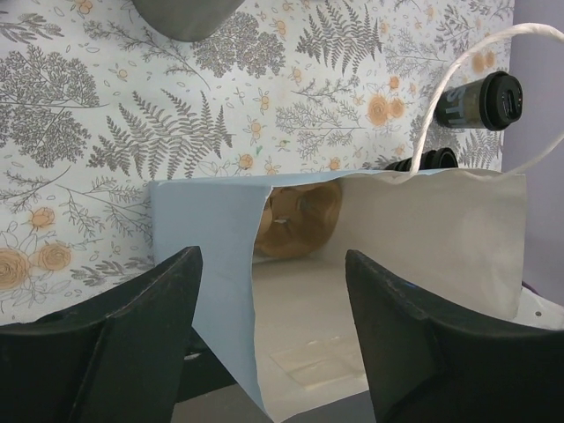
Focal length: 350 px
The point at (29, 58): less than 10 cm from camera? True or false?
false
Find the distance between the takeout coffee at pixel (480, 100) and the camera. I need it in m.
0.512
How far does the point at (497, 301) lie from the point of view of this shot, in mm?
289
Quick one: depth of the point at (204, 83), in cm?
38.8
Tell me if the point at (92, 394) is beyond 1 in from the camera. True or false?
true
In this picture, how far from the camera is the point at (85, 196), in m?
0.342
